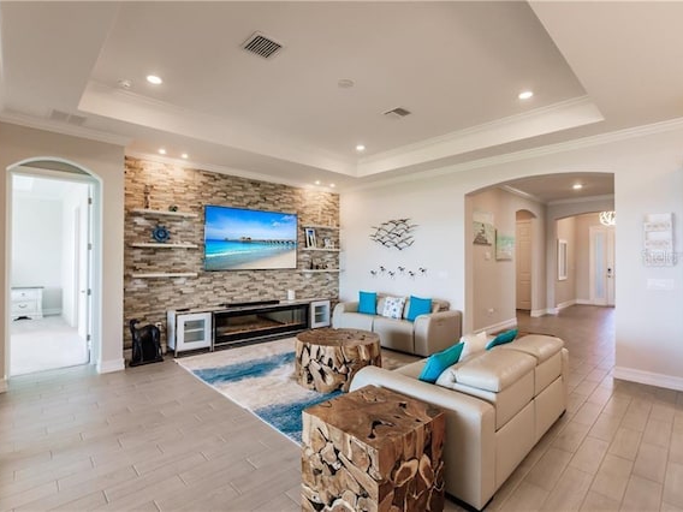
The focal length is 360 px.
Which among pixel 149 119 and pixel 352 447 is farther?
pixel 149 119

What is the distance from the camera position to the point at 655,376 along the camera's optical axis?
4189 mm

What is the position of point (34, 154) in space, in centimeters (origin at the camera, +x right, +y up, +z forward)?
(-334, 110, 379)

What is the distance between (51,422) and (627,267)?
6.16 m

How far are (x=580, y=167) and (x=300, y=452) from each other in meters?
4.65

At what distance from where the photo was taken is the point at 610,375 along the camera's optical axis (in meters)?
4.47

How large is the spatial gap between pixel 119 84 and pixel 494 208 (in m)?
6.42

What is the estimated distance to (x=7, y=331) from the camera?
12.3 feet

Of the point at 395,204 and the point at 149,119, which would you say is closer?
the point at 149,119

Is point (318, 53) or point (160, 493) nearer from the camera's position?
point (160, 493)

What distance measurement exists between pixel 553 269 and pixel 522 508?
28.9 feet

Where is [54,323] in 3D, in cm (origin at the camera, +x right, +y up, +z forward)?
(-606, -143, 738)

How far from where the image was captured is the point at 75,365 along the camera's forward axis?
4.54 meters

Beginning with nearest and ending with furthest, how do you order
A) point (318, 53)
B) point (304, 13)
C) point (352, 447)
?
point (352, 447), point (304, 13), point (318, 53)

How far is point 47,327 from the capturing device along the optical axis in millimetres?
6987

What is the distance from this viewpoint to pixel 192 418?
314 cm

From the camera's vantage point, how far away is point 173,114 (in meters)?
4.18

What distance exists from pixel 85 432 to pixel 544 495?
3.37 m

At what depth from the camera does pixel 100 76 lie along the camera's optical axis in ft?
11.2

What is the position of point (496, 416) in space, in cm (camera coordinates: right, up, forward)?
(89, -93, 212)

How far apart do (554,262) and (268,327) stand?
7743 mm

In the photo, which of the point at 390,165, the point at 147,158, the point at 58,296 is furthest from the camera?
the point at 58,296

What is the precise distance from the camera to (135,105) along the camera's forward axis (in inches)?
153
